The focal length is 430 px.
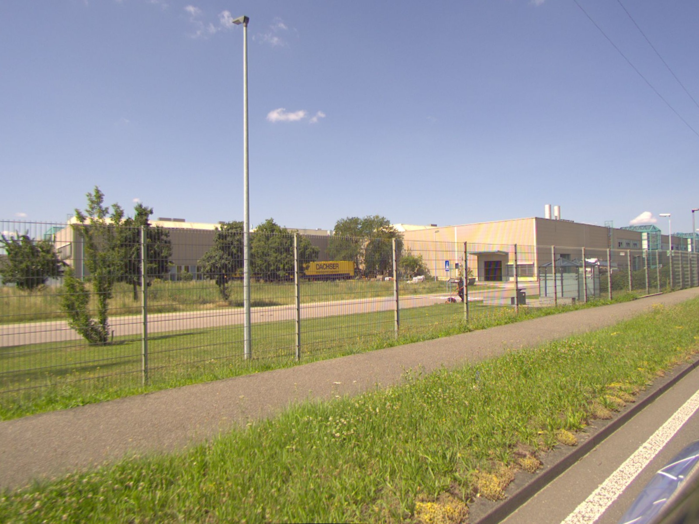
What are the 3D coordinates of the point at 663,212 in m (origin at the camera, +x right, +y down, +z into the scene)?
(34.35, -5.31, 49.80)

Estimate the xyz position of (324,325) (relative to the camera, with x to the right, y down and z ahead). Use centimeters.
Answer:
(-100, 236, 1681)

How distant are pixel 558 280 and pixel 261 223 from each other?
50476mm

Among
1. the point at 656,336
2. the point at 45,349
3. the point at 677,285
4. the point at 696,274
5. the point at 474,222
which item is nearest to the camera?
the point at 656,336

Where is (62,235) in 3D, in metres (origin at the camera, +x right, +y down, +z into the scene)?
(-3.39, -0.30, 4.91)

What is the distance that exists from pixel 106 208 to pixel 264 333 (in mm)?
6261

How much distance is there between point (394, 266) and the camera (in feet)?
28.8

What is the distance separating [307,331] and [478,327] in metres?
6.39

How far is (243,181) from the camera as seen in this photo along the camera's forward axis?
975 centimetres

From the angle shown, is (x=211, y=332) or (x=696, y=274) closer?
(x=211, y=332)

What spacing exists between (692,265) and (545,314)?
21.1m

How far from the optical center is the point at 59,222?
192 inches

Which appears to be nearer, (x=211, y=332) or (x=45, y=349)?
(x=45, y=349)

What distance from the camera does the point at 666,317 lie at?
1031cm

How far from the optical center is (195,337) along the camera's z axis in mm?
13410

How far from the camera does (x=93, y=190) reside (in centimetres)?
1294

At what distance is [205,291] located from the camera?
38067 millimetres

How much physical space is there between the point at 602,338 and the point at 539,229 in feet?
234

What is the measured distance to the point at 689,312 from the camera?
11.3m

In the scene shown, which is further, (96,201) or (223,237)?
(223,237)

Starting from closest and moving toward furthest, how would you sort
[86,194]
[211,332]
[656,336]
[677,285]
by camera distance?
[656,336]
[86,194]
[211,332]
[677,285]

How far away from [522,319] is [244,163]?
7.86m

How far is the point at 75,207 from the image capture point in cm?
1211
